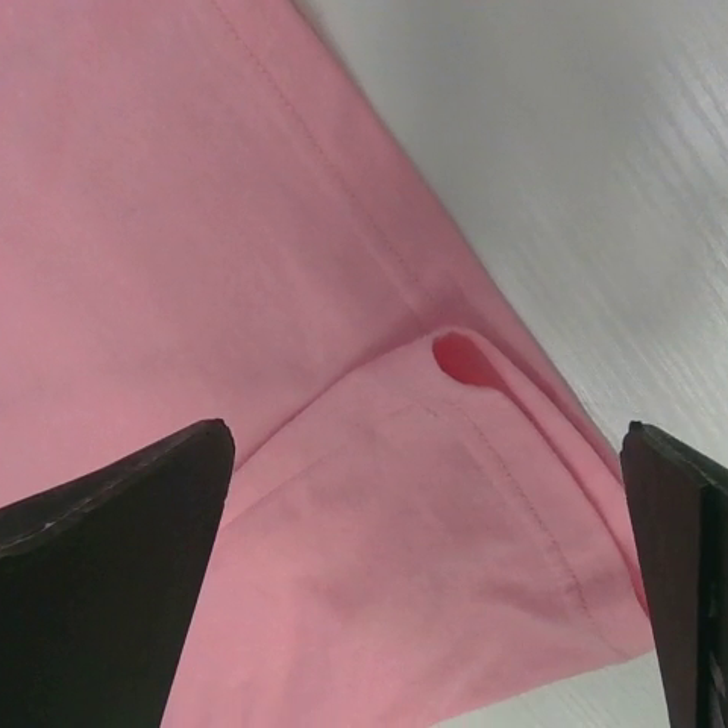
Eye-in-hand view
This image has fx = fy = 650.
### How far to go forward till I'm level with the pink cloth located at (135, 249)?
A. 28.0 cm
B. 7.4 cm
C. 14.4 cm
B

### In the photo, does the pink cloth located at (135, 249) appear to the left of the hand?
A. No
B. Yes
B

